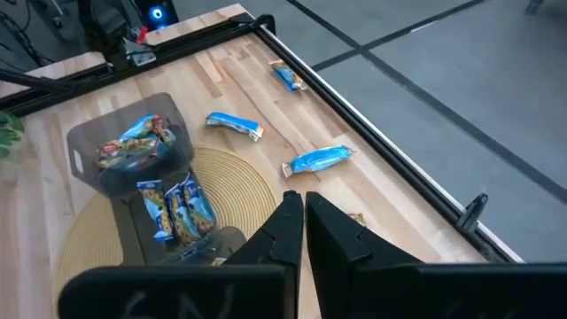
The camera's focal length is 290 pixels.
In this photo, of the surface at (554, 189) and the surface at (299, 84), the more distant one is the surface at (554, 189).
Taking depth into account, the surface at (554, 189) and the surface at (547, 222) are 215 millimeters apart.
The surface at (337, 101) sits 631 millimeters from the camera.
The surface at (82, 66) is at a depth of 761 millimeters.
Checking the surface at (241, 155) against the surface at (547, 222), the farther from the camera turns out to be the surface at (547, 222).
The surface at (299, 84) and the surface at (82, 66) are 587 millimeters apart.
